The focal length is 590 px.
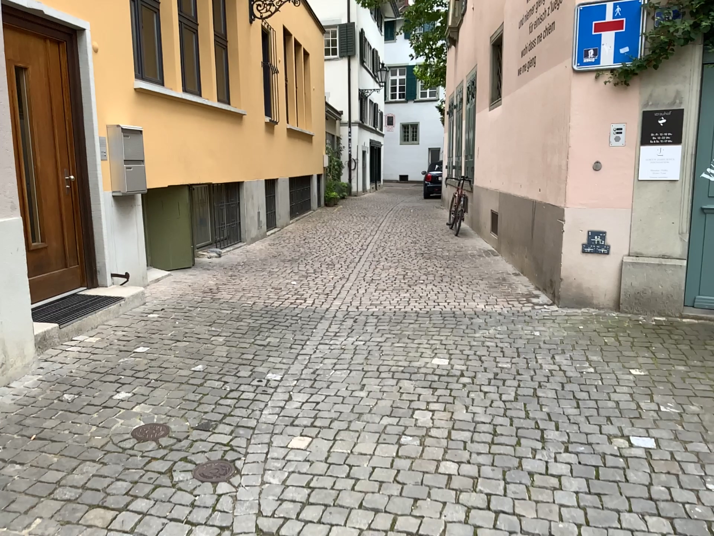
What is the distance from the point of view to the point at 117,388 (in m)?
3.62

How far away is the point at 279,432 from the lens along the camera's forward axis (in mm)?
3121

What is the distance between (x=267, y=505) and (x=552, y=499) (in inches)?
46.7

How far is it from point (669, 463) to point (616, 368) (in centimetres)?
120

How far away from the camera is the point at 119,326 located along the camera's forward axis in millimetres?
4809

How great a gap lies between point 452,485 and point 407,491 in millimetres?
202

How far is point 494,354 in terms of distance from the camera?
13.9 feet

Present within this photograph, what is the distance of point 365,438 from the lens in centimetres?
304

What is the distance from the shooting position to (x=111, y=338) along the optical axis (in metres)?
4.52

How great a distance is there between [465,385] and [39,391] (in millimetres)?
2559

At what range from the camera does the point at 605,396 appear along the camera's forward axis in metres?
3.44

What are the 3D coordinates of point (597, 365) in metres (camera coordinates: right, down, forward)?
(1.63, 0.64, 3.93)

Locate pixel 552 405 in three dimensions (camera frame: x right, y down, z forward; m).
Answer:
(1.14, 0.77, 3.36)

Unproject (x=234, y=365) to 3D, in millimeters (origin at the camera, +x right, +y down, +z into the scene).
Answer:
(-806, 672, 4102)

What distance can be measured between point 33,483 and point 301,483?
1151 mm

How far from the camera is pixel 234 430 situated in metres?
3.15

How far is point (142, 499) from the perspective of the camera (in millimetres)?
2490
